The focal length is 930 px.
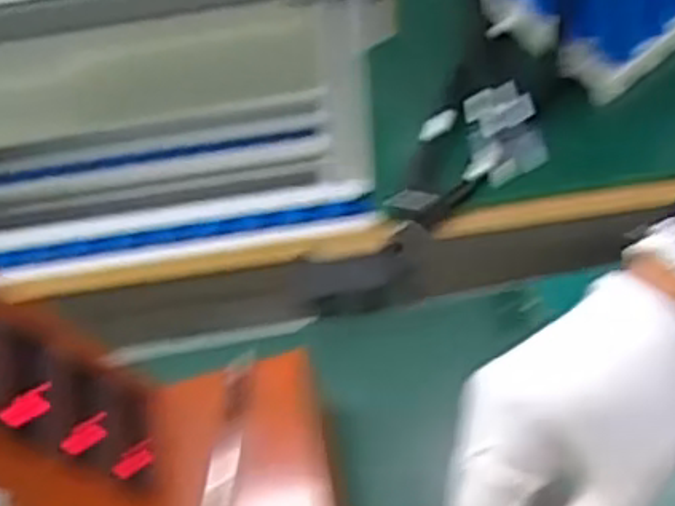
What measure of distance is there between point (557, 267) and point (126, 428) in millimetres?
365

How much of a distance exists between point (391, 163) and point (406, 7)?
18.6 centimetres

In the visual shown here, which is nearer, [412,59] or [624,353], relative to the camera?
[624,353]

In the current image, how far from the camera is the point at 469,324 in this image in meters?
0.751

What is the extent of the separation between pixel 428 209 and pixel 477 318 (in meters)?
0.099

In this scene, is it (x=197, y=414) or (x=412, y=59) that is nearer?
(x=197, y=414)

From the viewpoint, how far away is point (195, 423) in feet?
2.133

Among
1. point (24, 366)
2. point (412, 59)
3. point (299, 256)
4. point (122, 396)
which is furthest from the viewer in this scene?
point (412, 59)

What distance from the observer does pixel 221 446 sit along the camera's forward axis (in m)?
0.638

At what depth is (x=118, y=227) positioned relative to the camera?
89.8 centimetres

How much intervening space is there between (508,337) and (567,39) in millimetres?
309

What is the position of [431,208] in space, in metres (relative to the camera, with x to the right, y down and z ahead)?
(0.080, -0.037, 0.775)

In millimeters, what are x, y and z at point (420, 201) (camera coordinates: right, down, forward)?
(70, -42, 775)

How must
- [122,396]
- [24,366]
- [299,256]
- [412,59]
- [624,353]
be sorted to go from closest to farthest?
1. [624,353]
2. [24,366]
3. [122,396]
4. [299,256]
5. [412,59]

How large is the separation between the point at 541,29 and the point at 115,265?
429mm

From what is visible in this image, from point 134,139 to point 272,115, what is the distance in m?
0.208

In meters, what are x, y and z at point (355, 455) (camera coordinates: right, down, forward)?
(0.015, 0.156, 0.723)

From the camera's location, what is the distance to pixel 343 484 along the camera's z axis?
69.1cm

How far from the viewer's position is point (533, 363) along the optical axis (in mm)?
341

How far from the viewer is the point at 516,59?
33.71 inches

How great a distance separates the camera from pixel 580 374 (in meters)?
0.324

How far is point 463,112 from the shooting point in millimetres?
783

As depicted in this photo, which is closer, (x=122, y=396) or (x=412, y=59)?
(x=122, y=396)
